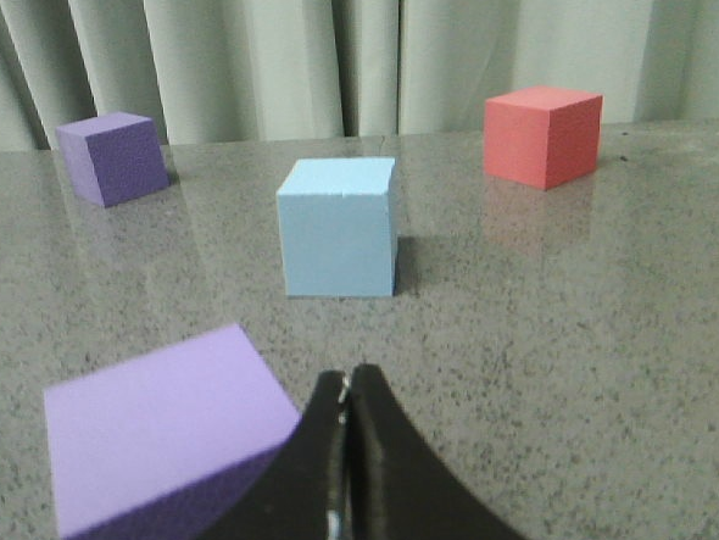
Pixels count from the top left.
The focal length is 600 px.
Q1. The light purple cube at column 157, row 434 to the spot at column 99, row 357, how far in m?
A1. 0.159

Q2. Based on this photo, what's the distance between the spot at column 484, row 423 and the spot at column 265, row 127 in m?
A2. 0.485

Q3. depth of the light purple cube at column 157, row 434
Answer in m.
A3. 0.160

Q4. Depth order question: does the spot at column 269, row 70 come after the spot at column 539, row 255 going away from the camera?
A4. Yes

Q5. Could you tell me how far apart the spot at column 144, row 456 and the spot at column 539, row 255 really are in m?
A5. 0.267

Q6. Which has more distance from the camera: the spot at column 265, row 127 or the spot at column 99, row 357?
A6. spot at column 265, row 127

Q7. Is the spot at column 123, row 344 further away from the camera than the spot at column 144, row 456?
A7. Yes

